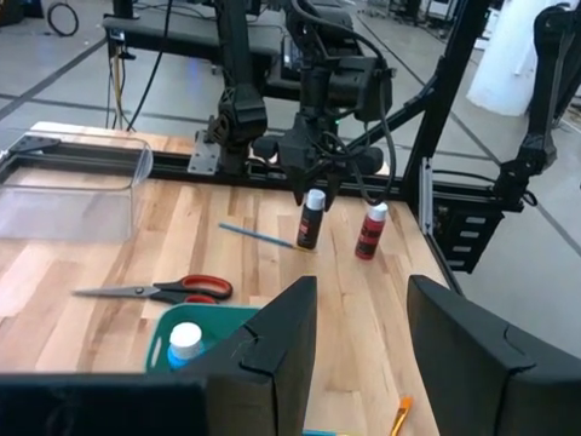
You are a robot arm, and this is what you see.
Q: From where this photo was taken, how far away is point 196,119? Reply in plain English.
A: 3.02 metres or so.
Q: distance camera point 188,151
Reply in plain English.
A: Approximately 0.83 metres.
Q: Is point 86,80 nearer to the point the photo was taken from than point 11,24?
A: Yep
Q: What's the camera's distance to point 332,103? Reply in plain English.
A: Its depth is about 0.51 metres.
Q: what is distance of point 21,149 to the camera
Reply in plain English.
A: I'd estimate 0.74 metres.
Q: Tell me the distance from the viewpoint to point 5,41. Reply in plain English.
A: About 3.85 metres.
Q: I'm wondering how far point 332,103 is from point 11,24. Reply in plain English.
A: It comes to 5.01 metres.
